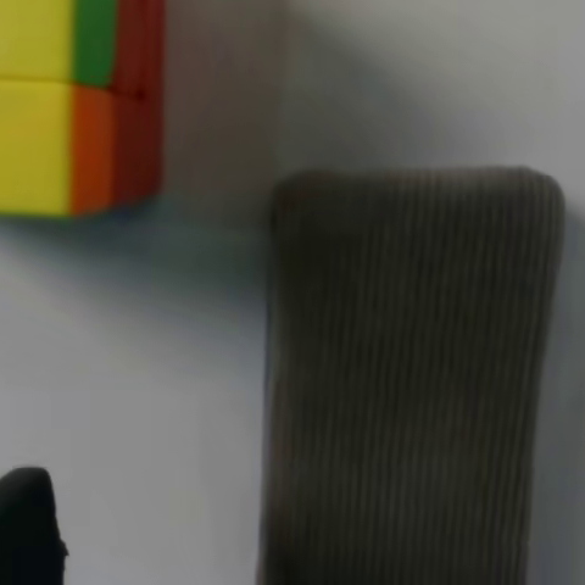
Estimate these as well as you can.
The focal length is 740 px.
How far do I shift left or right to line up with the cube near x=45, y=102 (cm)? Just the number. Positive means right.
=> -4.3
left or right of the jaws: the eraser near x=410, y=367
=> right
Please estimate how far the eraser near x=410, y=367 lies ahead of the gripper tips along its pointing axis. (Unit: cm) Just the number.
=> 4.2
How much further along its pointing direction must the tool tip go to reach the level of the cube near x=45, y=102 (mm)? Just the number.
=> 15
